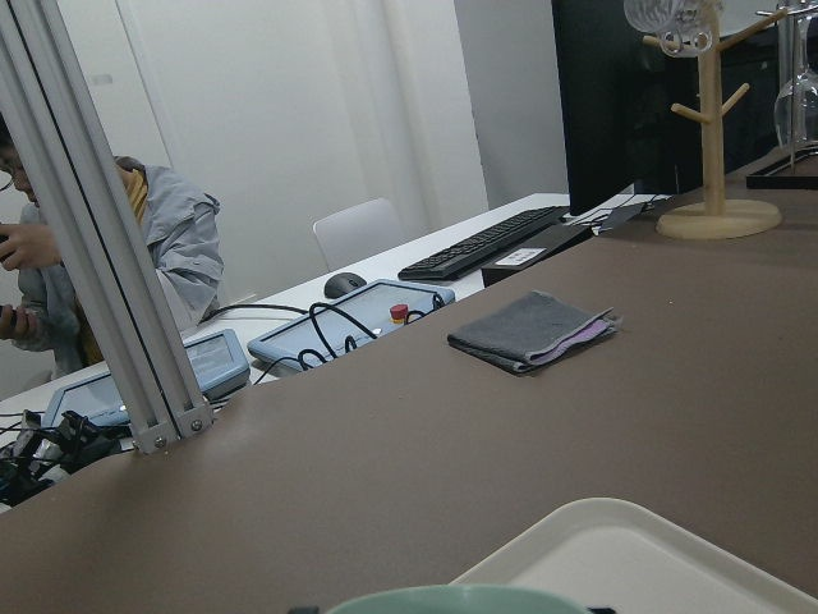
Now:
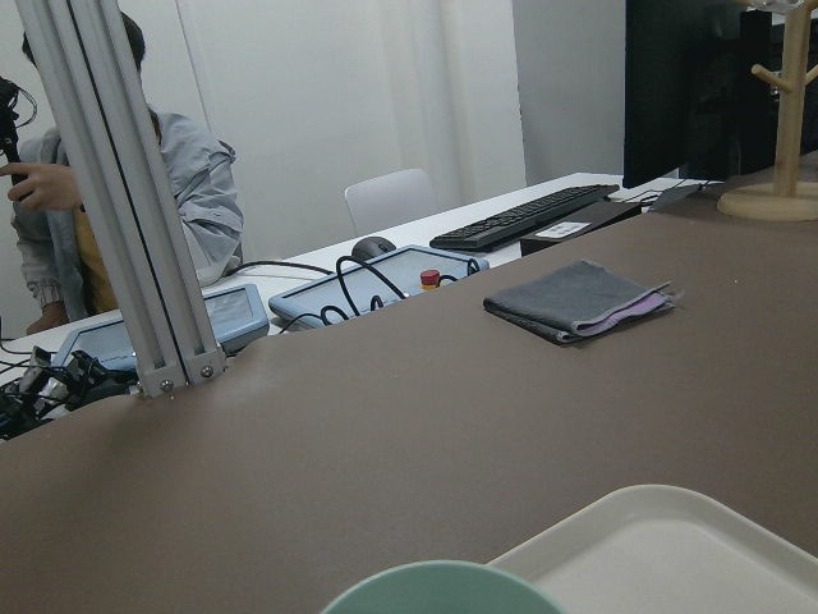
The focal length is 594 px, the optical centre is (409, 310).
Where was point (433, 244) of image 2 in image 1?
[402, 276]
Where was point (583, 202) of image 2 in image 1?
[539, 225]
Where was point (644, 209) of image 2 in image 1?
[595, 229]
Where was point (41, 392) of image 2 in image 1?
[35, 454]
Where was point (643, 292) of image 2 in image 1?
[588, 319]
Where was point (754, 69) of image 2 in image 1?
[674, 108]
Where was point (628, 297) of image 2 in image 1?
[575, 325]
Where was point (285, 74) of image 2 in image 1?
[246, 116]
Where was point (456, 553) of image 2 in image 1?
[431, 573]
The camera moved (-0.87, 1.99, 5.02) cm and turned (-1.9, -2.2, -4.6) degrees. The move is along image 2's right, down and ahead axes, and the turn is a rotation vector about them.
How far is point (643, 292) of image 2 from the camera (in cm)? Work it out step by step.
Match in image 1: (588, 319)
Lens distortion: small
Corrected for the turn = (588, 319) rotated by (1.9, 2.2, 4.6) degrees = (613, 315)
Shift in x = 613 − 643 = -30 px
Pixels from centre = 613 − 409 = 204 px
Depth = (focal length × move right − pixels from centre × move ahead) ÷ shift = (594 × (-0.87) − 204 × 5.02) ÷ (-30) = (-516.78 − 1024.08) ÷ (-30) = -1540.86 ÷ (-30) = 51.4 cm
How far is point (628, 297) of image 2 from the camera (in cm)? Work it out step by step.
Match in image 1: (575, 325)
Lens distortion: small
Corrected for the turn = (575, 325) rotated by (1.9, 2.2, 4.6) degrees = (599, 320)
Shift in x = 599 − 628 = -29 px
Pixels from centre = 599 − 409 = 190 px
Depth = (focal length × move right − pixels from centre × move ahead) ÷ shift = (594 × (-0.87) − 190 × 5.02) ÷ (-29) = (-516.78 − 953.8) ÷ (-29) = -1470.58 ÷ (-29) = 50.7 cm
